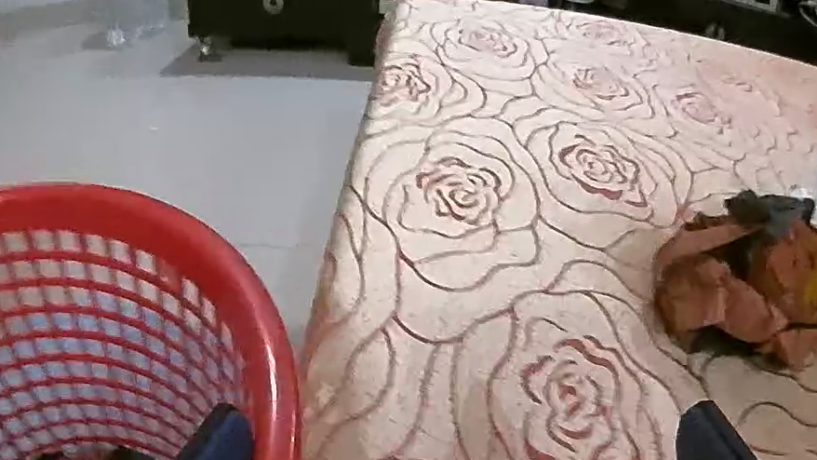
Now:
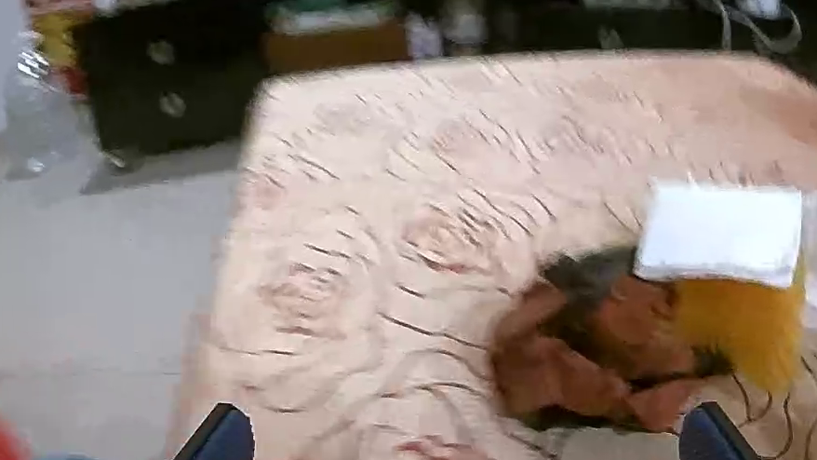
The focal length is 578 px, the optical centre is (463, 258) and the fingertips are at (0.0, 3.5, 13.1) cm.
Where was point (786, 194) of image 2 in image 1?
out of view
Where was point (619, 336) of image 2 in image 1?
[778, 277]
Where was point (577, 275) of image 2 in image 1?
[761, 209]
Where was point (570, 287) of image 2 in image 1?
[753, 220]
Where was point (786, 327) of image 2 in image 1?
out of view
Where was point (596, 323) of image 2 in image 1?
[765, 258]
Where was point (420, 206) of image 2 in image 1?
[570, 132]
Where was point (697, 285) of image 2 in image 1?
out of view
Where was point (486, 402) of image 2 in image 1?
[639, 317]
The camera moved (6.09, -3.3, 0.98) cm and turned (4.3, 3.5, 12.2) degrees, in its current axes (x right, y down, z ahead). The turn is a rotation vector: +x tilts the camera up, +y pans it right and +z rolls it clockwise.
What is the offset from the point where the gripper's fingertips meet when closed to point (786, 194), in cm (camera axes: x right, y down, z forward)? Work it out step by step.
In image 1: out of view, so can't triangulate
Depth: about 19.1 cm
Right of the camera: about 12.1 cm
Down from the camera: about -2.4 cm
From the fingertips = (right, down, depth) - fingertips = (12.1, -2.4, 19.1) - (0.0, 3.5, 13.1) = (12.1, -5.9, 6.0) cm
Would closing now pinch that exact spot? no
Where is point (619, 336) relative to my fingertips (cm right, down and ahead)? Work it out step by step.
In image 1: (778, 277)
Lens distortion: too large to triangulate
Depth: about 21.8 cm
Right of the camera: about 6.1 cm
Down from the camera: about 3.0 cm
From the fingertips = (right, down, depth) - fingertips = (6.1, 3.0, 21.8) - (0.0, 3.5, 13.1) = (6.1, -0.5, 8.7) cm
Would closing now pinch that exact spot? no
